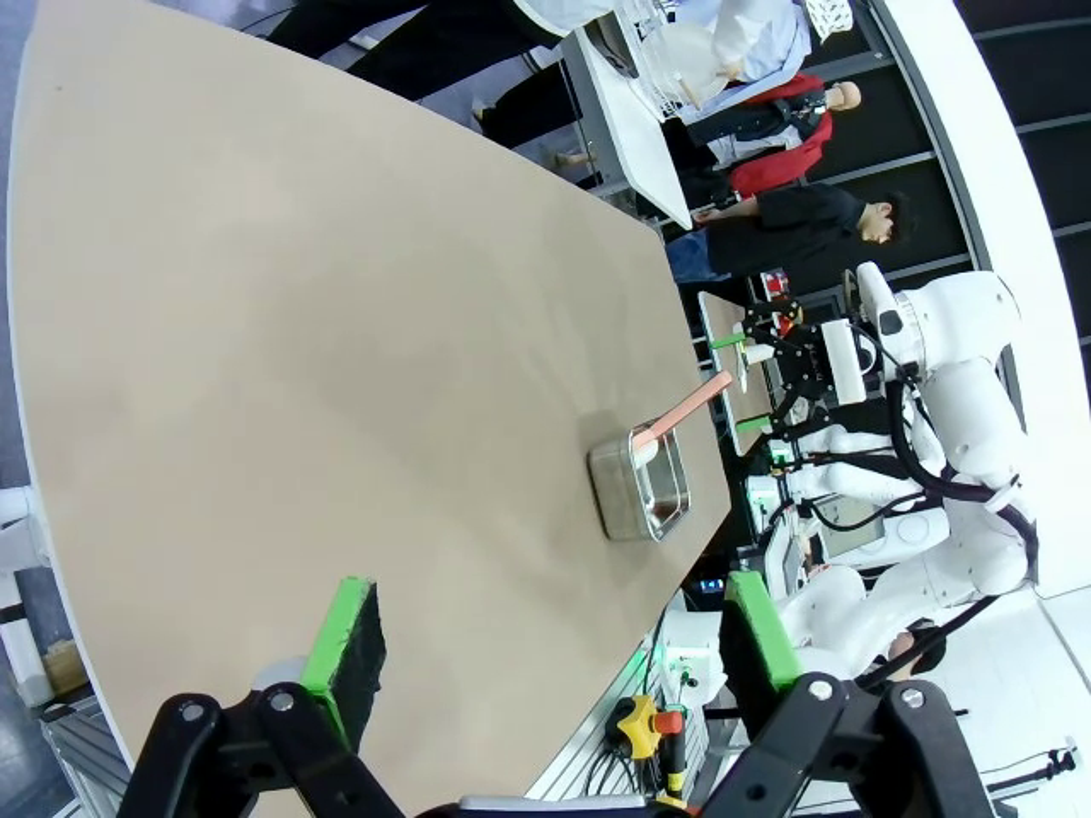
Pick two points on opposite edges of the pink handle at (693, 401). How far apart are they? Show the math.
Physical size ≈ 13.5 cm
Opposite edges: (632, 448), (729, 375)
Size in the image = √((729 − 632)² + (448 − 375)²) = 121 px
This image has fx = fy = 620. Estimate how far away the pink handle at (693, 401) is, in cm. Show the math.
Depth = focal length × physical size / size in the image = 620 × 13.5 / 121 = 69.2 cm
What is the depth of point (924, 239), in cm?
403.3
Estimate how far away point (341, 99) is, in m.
0.427
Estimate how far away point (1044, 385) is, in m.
3.488
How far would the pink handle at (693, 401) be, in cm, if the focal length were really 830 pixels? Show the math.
Depth = focal length × physical size / size in the image = 830 × 13.5 / 121 = 92.6 cm
